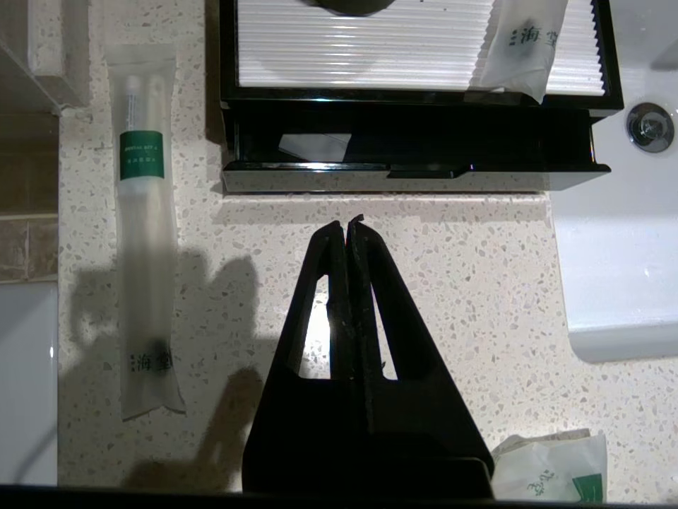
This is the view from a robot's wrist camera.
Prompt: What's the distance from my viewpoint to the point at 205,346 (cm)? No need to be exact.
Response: ~26cm

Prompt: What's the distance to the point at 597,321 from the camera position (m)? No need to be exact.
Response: ~0.46m

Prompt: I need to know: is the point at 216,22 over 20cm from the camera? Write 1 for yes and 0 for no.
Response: 1

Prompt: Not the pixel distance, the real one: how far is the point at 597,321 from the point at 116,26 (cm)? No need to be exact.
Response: ~48cm

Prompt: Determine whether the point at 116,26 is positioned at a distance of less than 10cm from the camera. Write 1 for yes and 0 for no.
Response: 0

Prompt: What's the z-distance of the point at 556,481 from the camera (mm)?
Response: ~261mm

